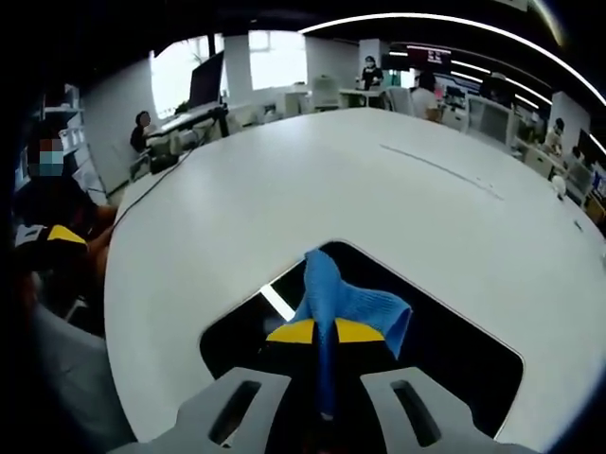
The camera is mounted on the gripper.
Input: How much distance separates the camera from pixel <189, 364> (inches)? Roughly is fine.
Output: 4 in
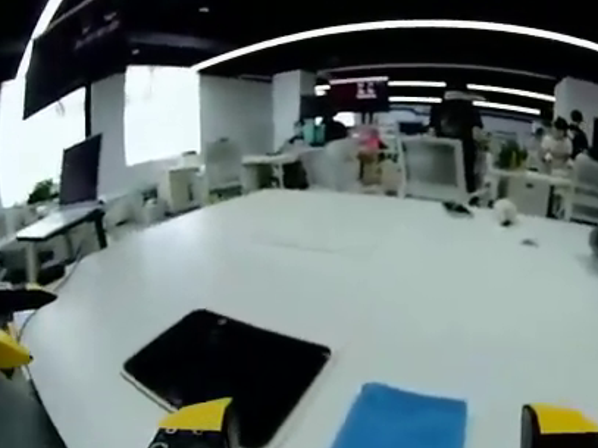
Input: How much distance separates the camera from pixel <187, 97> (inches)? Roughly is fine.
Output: 215 in
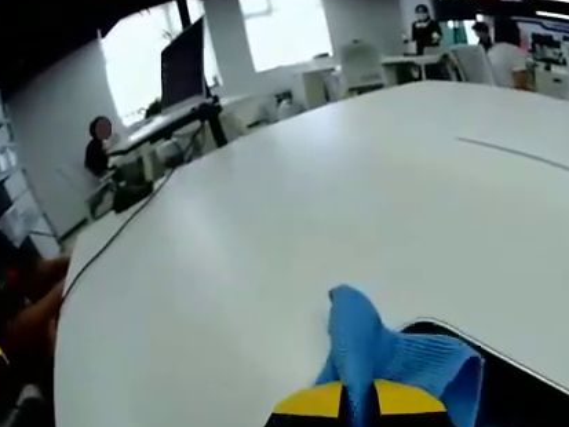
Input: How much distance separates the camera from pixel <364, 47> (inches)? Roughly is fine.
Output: 122 in
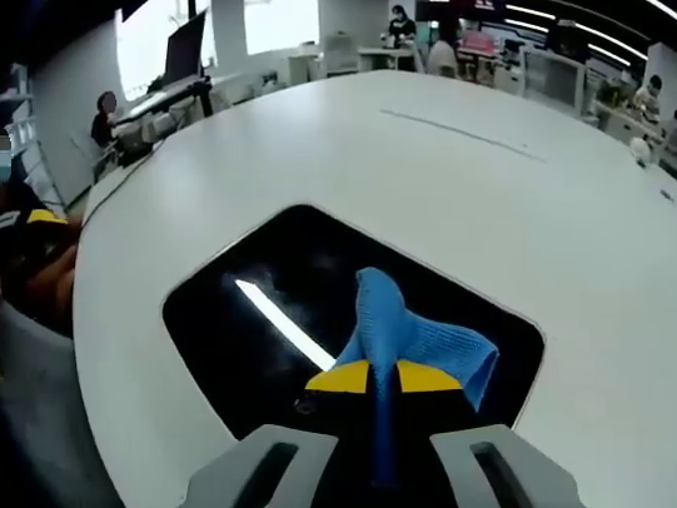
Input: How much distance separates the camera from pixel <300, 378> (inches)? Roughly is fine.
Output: 5 in
